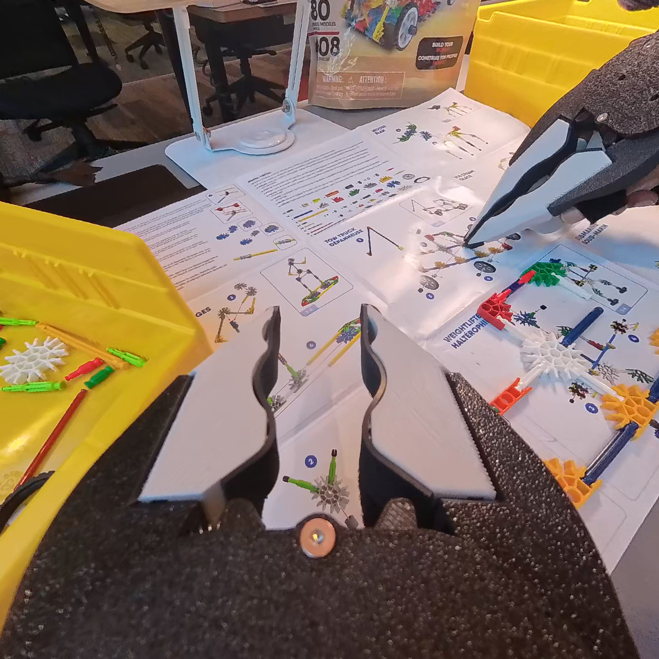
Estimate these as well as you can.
Are the camera and the spot at (184, 124) separated by more than 1.3 meters? Answer: yes
Now find how far the spot at (467, 352) is from the spot at (184, 124). Answer: 2.822 meters
the depth at the spot at (52, 563)? Answer: 0.050 meters
Quick one: depth of the spot at (467, 352)? Answer: 0.218 meters
Is it the spot at (638, 248) or the spot at (608, 148) that's closer to the camera? Answer: the spot at (608, 148)
